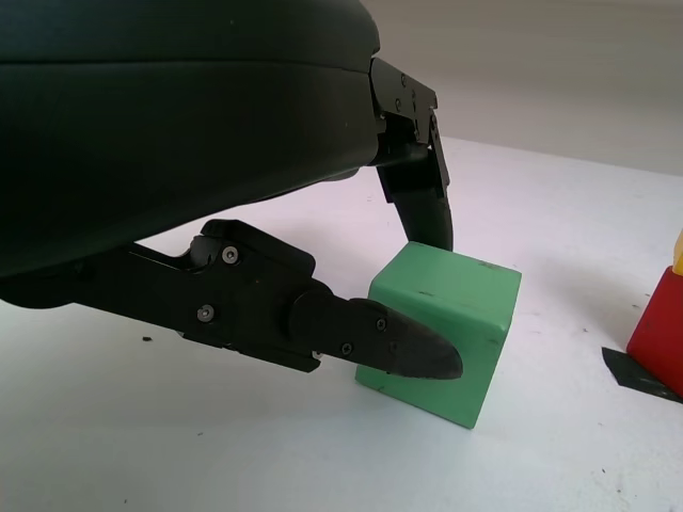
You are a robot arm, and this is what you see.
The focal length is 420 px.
(1) Check if pixel (470, 110) is closer to camera than pixel (295, 388). Answer yes or no.
Solution: no
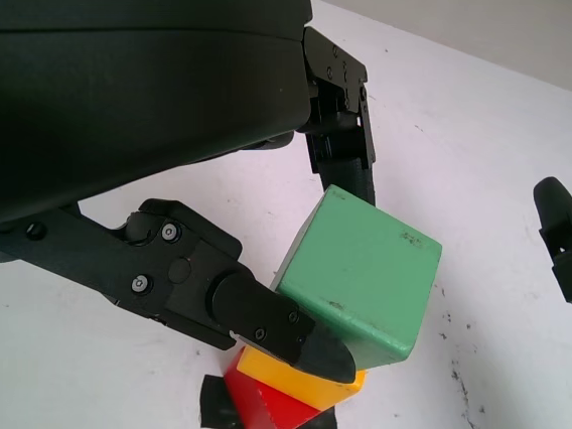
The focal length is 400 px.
(2) Check if pixel (450, 231) is closer to camera than pixel (374, 55). Answer yes or no.
Solution: yes
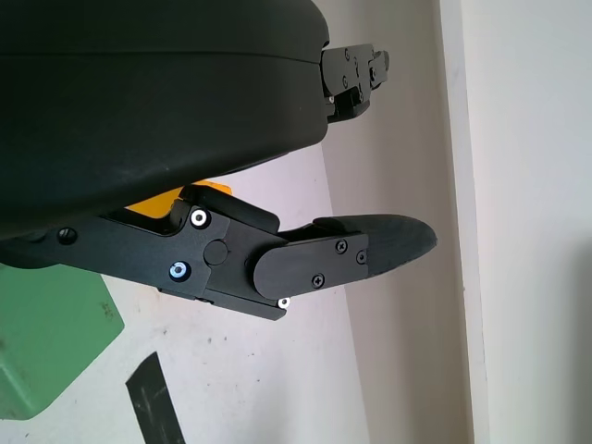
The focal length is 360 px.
(3) Check if pixel (474, 404) is closer to camera than pixel (515, 117). Answer yes or no.
Solution: no
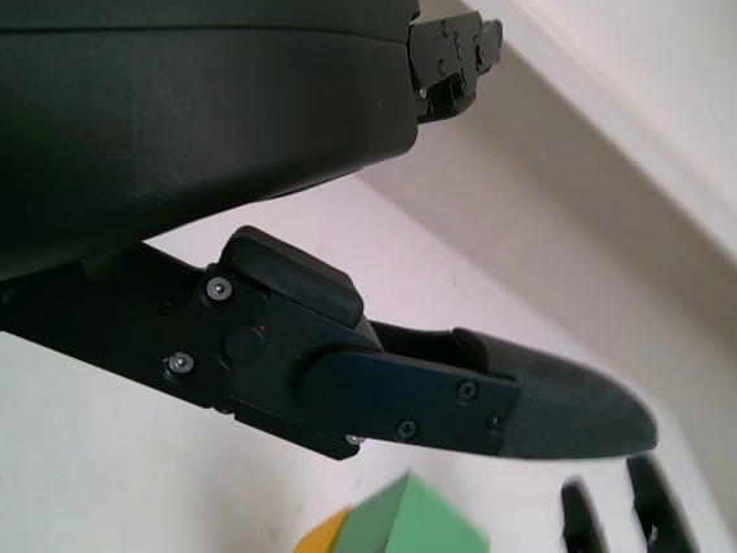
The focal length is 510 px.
(4) Check if pixel (103, 395) is closer to camera than pixel (546, 325). Answer yes or no.
Solution: yes
